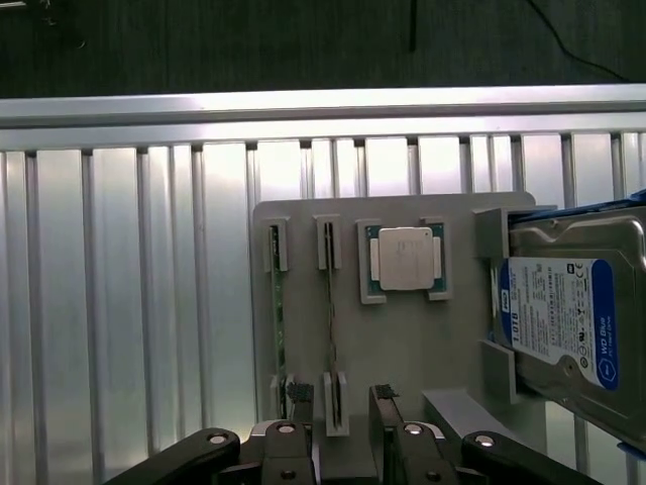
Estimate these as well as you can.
[request] Can you estimate how wide the square silver processor chip at (405, 247) actually is? No need to be exact. Reply in plain English.
[reply] My estimate is 4cm.
[request] Tell me how far into the scene the square silver processor chip at (405, 247) sits, measured from the camera. No need to be exact. Reply in plain English.
[reply] It's about 27cm away.
